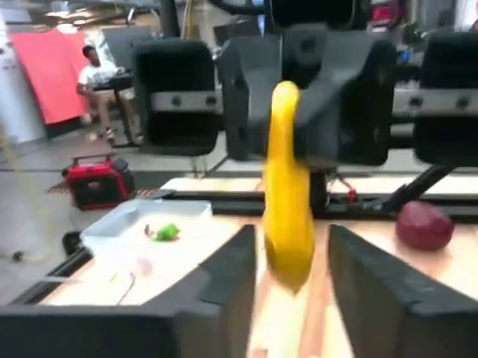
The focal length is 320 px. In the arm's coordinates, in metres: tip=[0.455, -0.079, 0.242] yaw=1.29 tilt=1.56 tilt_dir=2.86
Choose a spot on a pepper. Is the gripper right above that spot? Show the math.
Pepper: at (285, 189)
Spot straight below the gripper: (293, 238)
Offset right in the image ≈ -0.002 m
Offset up in the image ≈ -0.004 m
Image right, in the arm's axes = (cos(yaw), sin(yaw)) = (cos(1.29), sin(1.29)) = (0.277, 0.961)
Image up, in the arm's axes = (-sin(yaw), cos(yaw)) = (-0.961, 0.277)
Move = offset right × image right + offset up × image up = -0.002 × (0.277, 0.961) + (-0.004) × (-0.961, 0.277) = (0.003, -0.003) m
New position = tip + move = (0.455, -0.079) + (0.003, -0.003) = (0.458, -0.082) m
Length of the move = √(0.003² + (-0.003)²) = 0.004 m
Lined up (within 0.02 m)? 0.004 < 0.02, so yes
